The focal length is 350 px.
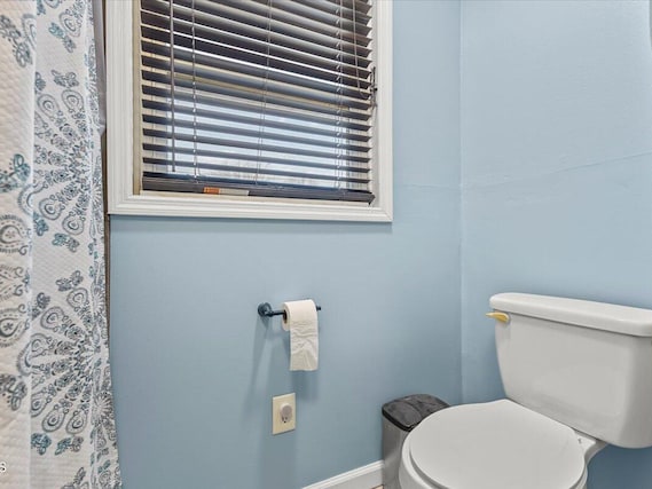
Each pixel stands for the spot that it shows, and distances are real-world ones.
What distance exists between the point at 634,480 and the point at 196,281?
1348mm

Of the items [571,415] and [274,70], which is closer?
[571,415]

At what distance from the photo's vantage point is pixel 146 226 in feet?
3.14

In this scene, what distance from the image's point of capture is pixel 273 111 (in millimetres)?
1168

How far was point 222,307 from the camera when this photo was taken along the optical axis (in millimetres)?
1049

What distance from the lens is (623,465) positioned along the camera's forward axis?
104cm

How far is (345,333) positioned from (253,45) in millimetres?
1004

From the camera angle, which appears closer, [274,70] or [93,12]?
[93,12]

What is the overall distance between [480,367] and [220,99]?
1370 millimetres

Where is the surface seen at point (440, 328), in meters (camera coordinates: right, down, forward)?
(0.46, 0.34, 1.45)

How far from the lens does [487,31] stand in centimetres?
141

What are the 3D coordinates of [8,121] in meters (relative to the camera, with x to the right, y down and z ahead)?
(-0.37, -0.14, 0.40)

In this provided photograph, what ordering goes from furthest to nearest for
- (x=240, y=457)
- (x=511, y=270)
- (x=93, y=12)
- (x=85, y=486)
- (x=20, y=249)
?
(x=511, y=270) > (x=240, y=457) > (x=93, y=12) > (x=85, y=486) > (x=20, y=249)

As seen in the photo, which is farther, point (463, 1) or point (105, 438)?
point (463, 1)

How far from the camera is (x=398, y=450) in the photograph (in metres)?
1.20

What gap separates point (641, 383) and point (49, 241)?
1.31 metres

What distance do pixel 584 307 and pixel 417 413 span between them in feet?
2.01

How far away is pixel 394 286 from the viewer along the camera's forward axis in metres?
1.34

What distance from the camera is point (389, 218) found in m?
1.31

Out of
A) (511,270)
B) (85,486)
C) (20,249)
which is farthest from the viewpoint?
(511,270)

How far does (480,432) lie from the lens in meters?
0.90

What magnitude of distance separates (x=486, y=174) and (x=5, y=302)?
1.46 meters

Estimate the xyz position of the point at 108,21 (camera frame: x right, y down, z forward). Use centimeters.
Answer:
(-57, -59, 91)
